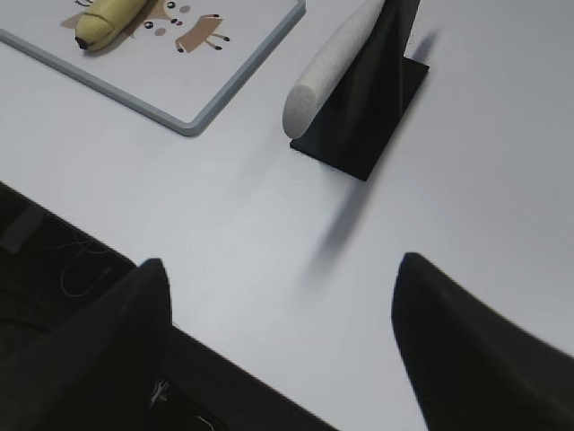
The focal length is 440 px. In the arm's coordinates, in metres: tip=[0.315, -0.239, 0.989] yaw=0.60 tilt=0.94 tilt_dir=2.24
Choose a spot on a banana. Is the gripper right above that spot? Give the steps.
Banana: pixel (102, 21)
Where the gripper would land: (309, 386)
Offset right in the image ≈ -0.187 m
Offset up in the image ≈ 0.332 m
Image right, in the arm's axes = (cos(yaw), sin(yaw)) = (cos(0.60), sin(0.60)) = (0.825, 0.565)
Image up, in the arm's axes = (-sin(yaw), cos(yaw)) = (-0.565, 0.825)
Move = offset right · image right + offset up · image up = -0.187 · (0.825, 0.565) + 0.332 · (-0.565, 0.825) = (-0.342, 0.168) m
New position = tip + move = (0.315, -0.239) + (-0.342, 0.168) = (-0.027, -0.071) m
Length of the move = √((-0.342)² + 0.168²) = 0.381 m
Lined up (within 0.02 m)? 0.381 ≥ 0.02, so no
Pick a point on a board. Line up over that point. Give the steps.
Board: pixel (178, 63)
Where the gripper would land: (309, 386)
Offset right in the image ≈ -0.120 m
Offset up in the image ≈ 0.303 m
Image right, in the arm's axes = (cos(yaw), sin(yaw)) = (cos(0.60), sin(0.60)) = (0.825, 0.565)
Image up, in the arm's axes = (-sin(yaw), cos(yaw)) = (-0.565, 0.825)
Move = offset right · image right + offset up · image up = -0.120 · (0.825, 0.565) + 0.303 · (-0.565, 0.825) = (-0.270, 0.182) m
New position = tip + move = (0.315, -0.239) + (-0.270, 0.182) = (0.045, -0.057) m
Length of the move = √((-0.270)² + 0.182²) = 0.326 m
Lined up to begin with (within 0.02 m)? 0.326 ≥ 0.02, so no
